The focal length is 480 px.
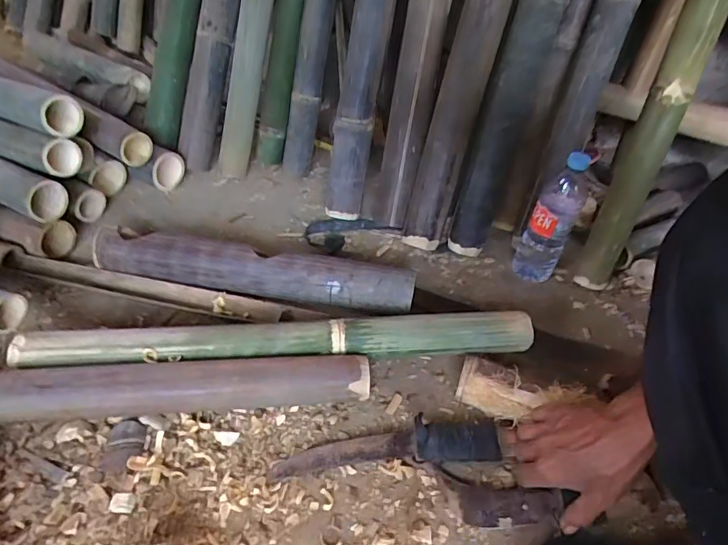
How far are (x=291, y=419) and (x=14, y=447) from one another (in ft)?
1.01

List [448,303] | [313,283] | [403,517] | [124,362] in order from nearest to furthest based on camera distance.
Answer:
[403,517] < [124,362] < [313,283] < [448,303]

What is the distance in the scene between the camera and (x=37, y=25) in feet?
4.76

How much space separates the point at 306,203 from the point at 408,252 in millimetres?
235

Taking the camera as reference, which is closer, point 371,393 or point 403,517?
point 403,517

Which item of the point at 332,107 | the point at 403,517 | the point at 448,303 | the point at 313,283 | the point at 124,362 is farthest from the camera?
the point at 332,107

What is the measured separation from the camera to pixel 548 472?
1.591ft

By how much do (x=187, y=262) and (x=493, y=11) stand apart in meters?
0.61

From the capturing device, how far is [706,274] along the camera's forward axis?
27.2 cm

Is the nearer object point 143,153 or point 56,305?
point 56,305

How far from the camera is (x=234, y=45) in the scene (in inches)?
36.61

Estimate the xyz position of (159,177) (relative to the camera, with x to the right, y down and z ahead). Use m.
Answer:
(-0.398, -0.185, 0.936)

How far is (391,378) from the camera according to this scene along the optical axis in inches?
26.00

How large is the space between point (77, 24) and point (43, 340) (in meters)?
1.26

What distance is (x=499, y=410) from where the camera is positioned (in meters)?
0.59

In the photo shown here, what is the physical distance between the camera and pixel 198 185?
1.00 m

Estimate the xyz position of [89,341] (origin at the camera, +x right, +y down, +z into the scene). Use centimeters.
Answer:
(-33.8, 8.5, 59.1)

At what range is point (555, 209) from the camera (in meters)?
0.79

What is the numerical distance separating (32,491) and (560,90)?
3.020 feet

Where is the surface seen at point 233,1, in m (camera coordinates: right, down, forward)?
(-0.242, -0.503, 0.894)

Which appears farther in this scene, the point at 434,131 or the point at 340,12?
the point at 340,12

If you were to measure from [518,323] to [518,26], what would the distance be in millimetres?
451

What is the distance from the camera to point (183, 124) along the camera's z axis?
0.99 m
